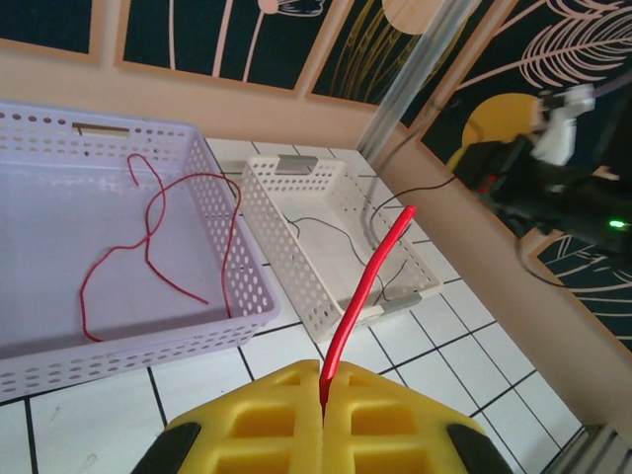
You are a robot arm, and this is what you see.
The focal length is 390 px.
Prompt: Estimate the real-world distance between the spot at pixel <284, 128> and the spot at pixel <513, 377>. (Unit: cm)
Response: around 62.2 cm

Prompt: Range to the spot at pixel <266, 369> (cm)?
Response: around 44.6 cm

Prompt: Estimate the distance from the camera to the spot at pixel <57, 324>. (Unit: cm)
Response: around 37.8 cm

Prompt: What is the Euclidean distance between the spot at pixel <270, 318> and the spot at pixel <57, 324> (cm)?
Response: around 20.6 cm

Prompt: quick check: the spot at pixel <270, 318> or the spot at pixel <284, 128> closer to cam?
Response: the spot at pixel <270, 318>

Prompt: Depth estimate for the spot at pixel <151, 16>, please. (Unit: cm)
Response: around 53.0 cm

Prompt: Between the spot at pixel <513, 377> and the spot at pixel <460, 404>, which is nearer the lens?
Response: the spot at pixel <460, 404>

